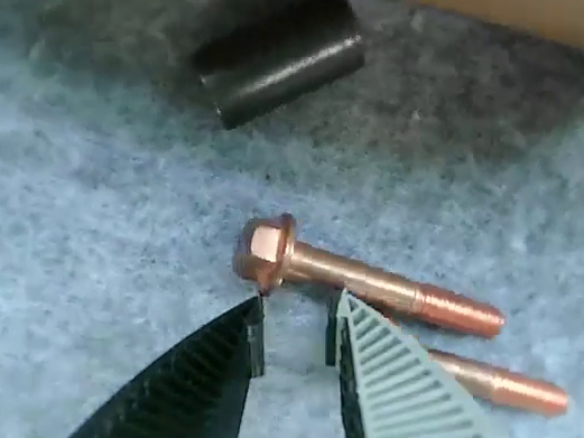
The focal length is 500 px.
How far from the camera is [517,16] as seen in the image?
0.367 ft

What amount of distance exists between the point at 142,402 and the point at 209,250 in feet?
0.142

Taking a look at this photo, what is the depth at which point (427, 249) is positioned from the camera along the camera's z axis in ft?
0.434

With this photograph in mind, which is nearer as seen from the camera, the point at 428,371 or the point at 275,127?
the point at 428,371

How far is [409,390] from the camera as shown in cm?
9.1

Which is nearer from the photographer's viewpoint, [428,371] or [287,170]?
[428,371]

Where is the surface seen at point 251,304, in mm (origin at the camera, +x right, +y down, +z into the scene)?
(-10, 20, 119)

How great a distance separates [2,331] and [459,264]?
11.6cm

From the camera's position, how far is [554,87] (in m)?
0.127

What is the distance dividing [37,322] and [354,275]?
0.077m

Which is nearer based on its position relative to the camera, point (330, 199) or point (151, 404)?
point (151, 404)

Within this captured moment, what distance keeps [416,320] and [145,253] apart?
2.89 inches

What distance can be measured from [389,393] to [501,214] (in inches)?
2.58

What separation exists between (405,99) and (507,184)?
3.6 cm

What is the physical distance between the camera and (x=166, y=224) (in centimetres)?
12.1

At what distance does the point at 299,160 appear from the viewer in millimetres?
122

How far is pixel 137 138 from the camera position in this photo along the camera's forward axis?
4.57 inches

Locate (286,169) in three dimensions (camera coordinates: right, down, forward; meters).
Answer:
(-0.001, -0.012, 0.122)

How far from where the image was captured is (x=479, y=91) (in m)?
0.125

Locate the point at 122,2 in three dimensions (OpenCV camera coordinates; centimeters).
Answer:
(-3.6, -4.6, 11.0)

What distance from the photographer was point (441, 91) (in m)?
0.123
